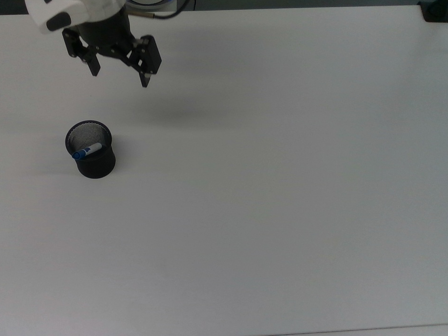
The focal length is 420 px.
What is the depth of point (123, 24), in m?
0.590
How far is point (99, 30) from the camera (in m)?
0.573
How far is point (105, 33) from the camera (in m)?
0.578
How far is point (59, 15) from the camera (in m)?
0.526
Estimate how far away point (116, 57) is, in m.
0.643
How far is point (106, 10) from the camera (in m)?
0.539
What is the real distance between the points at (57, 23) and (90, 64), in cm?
16.2
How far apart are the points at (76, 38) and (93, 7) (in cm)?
13.4
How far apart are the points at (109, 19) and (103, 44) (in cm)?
4.3
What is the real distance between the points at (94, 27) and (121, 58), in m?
0.084
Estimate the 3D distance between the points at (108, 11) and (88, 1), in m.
0.031
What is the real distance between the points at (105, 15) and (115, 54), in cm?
9.3
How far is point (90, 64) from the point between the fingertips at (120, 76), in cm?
5.5
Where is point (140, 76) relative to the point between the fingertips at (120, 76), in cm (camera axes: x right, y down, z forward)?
3.7, 0.7, -4.2
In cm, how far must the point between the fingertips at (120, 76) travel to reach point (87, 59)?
6.4
